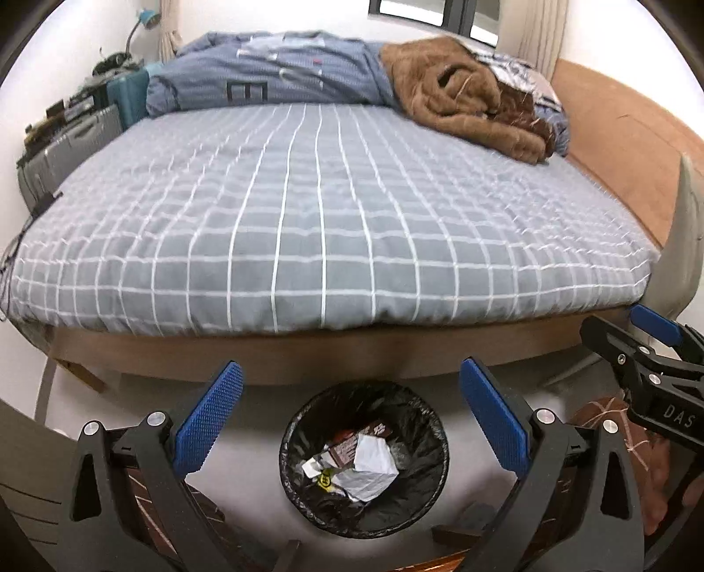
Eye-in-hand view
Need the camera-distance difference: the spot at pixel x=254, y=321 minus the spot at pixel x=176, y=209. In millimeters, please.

About -42 millimetres.

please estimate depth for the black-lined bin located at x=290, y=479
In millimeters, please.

About 333 millimetres.

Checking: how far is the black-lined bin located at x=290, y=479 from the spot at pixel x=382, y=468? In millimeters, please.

About 195 millimetres.

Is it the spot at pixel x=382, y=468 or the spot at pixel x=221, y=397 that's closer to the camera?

The spot at pixel x=221, y=397.

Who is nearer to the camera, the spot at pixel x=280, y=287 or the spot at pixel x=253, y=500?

The spot at pixel x=280, y=287.

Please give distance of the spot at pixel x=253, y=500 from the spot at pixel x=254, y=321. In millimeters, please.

About 537 millimetres.

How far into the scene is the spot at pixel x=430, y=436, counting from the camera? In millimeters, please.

About 411 millimetres.

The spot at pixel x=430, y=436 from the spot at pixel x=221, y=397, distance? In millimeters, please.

About 432 millimetres.

